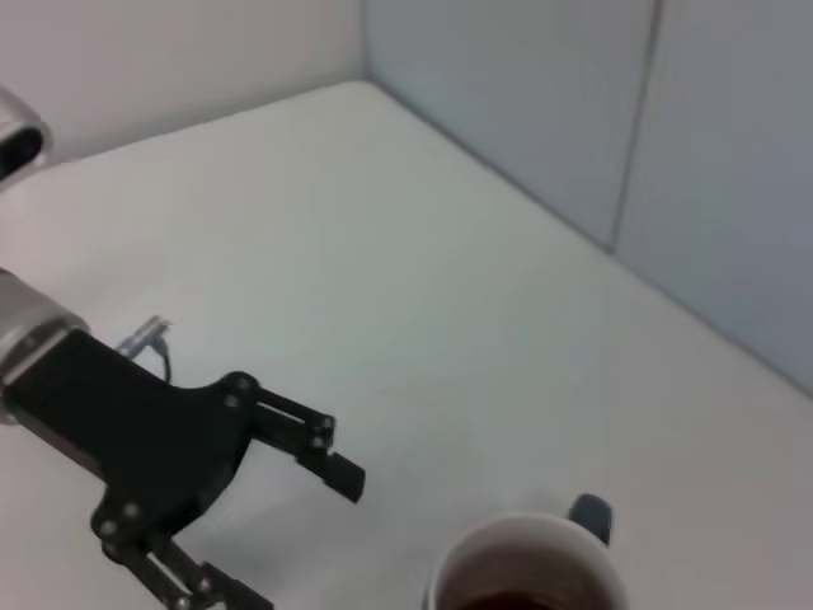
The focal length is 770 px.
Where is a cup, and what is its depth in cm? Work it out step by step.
Position in the image: (521, 559)
Edges: (445, 552), (606, 552)
Size in the image = 606 - 445 = 161 px
Physical size ≈ 6.5 cm
Depth = focal length × physical size / size in the image = 770 × 6.5 / 161 = 31.1 cm
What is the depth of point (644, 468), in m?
0.446
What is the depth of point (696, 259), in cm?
52.0
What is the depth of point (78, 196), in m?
0.668
